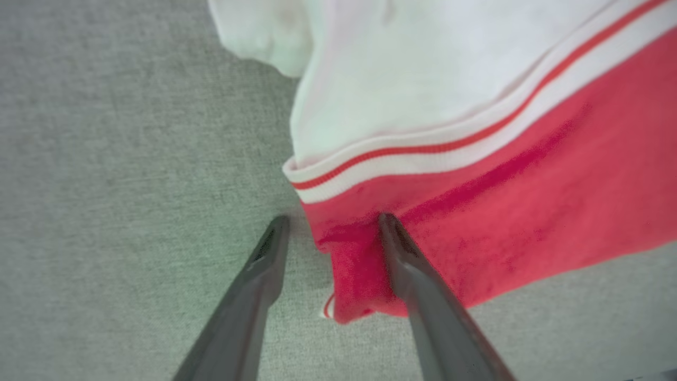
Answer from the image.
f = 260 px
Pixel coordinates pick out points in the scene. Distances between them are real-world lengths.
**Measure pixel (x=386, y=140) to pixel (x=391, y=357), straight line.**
0.103 m

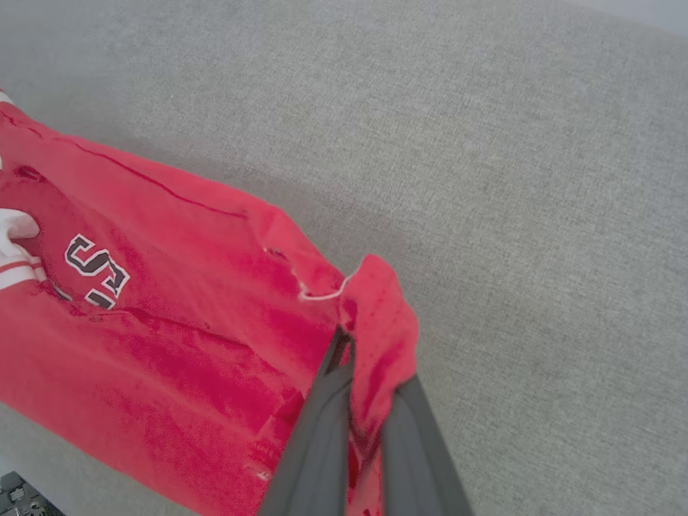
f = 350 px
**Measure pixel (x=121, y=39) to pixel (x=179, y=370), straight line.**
0.291 m

